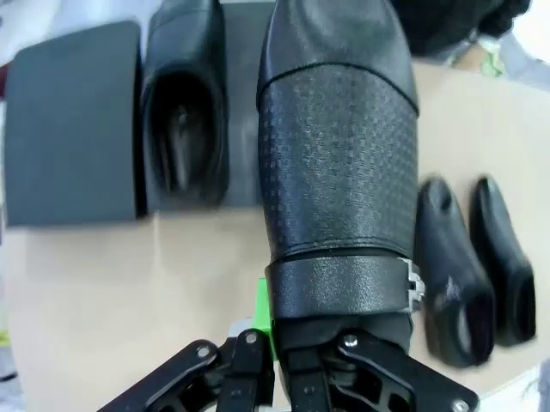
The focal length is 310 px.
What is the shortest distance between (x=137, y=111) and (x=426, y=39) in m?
0.54

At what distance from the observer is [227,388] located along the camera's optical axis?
0.08m

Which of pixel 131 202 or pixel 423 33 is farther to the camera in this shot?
pixel 423 33

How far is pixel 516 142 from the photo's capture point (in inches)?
18.65

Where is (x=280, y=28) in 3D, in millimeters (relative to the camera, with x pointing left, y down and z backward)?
(-2, -79, -121)

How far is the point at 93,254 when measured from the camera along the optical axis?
372 mm

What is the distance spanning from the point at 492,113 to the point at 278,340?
60.1cm

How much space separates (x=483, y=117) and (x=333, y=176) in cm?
53.7

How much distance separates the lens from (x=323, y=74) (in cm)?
11.3

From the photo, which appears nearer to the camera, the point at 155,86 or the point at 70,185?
the point at 155,86

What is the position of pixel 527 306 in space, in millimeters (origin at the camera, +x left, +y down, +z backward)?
(-361, 139, -329)

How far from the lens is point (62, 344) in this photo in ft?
1.13

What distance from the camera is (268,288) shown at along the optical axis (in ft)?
0.38

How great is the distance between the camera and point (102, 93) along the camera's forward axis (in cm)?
31.0

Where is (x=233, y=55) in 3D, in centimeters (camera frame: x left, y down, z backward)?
(4.9, -17.8, -32.7)

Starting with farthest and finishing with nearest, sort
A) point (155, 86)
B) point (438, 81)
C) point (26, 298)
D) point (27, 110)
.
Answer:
point (438, 81) > point (26, 298) > point (27, 110) > point (155, 86)

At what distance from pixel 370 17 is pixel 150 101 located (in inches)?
7.76

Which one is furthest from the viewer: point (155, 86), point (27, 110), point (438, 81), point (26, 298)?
point (438, 81)

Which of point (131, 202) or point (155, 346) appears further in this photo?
point (155, 346)

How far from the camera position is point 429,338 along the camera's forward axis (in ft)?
1.28

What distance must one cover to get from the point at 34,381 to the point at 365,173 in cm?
53.8

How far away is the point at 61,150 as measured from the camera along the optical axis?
0.31 m

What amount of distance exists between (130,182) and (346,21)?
287mm
